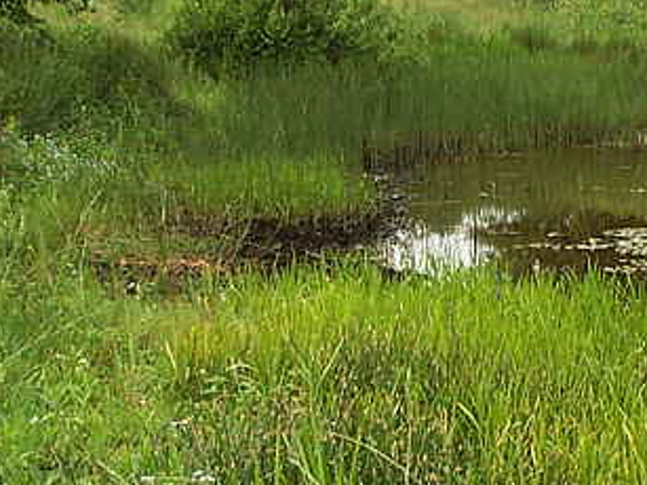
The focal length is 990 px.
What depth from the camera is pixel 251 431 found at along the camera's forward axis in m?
2.70

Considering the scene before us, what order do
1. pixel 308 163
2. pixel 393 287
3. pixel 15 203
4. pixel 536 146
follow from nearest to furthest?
pixel 393 287 → pixel 15 203 → pixel 308 163 → pixel 536 146

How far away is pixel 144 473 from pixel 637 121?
42.0 feet

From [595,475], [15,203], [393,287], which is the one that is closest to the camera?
[595,475]

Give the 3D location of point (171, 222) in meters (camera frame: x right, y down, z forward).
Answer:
(-1.04, -0.13, 6.99)

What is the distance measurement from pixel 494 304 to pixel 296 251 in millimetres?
2554

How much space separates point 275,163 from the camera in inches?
324

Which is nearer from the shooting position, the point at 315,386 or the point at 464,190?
the point at 315,386

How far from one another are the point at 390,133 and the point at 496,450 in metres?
8.23

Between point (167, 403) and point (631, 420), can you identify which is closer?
point (631, 420)

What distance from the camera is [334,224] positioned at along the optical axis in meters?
7.66

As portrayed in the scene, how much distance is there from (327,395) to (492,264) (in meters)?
3.26

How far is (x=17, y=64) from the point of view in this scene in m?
10.8

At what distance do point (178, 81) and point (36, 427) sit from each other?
938cm

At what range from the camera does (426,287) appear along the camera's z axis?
4.95 metres

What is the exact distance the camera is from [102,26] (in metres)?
17.3

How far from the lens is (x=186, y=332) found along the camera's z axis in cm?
425

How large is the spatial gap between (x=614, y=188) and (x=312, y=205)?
11.4 ft

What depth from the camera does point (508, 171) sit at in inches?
423

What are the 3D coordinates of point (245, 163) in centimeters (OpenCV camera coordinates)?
(-62, -64, 816)

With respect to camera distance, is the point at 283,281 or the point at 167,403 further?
the point at 283,281

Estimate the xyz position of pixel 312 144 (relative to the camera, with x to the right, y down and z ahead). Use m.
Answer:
(-0.09, -0.91, 9.32)

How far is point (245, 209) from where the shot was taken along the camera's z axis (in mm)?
7599
